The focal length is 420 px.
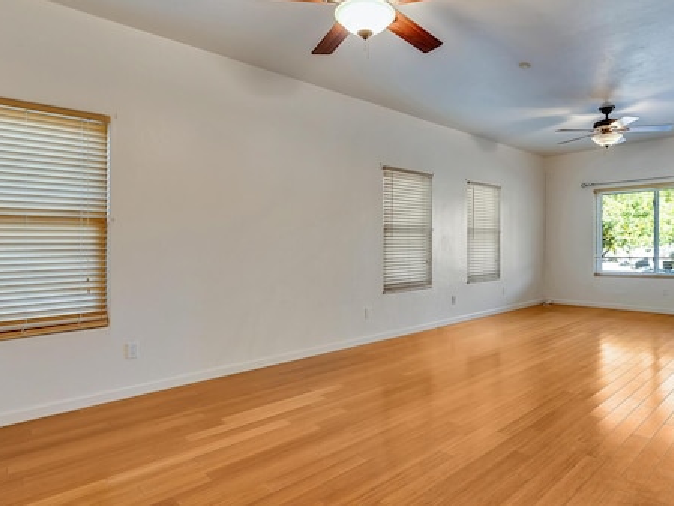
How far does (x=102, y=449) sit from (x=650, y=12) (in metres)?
4.65

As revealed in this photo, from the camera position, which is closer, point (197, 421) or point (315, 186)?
point (197, 421)

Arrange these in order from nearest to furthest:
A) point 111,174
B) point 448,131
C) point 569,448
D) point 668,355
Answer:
1. point 569,448
2. point 111,174
3. point 668,355
4. point 448,131

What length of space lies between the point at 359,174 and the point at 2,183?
317cm

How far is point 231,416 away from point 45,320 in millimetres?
1461

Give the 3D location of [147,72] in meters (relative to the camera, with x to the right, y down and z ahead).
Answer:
(-1.47, -1.42, 3.55)

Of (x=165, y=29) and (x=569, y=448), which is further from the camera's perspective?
(x=165, y=29)

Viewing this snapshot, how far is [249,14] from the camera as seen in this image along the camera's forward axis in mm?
3189

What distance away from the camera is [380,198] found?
5.16 m

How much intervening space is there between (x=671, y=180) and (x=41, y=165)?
816cm

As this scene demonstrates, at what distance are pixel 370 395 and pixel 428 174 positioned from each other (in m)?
3.52

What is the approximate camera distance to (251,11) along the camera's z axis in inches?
124

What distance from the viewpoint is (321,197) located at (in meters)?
4.59

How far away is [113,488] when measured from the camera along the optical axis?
2.08m

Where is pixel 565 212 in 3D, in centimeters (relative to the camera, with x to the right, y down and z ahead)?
(442, -78, 776)

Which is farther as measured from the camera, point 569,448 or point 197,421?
point 197,421

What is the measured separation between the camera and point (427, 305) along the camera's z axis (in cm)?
572

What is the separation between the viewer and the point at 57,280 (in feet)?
10.4

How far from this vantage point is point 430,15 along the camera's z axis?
10.1 feet

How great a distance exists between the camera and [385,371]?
3.81 m

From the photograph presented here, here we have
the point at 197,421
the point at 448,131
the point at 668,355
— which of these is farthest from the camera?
the point at 448,131

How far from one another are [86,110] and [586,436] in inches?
158

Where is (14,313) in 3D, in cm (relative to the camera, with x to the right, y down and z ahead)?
(-213, 41, 301)
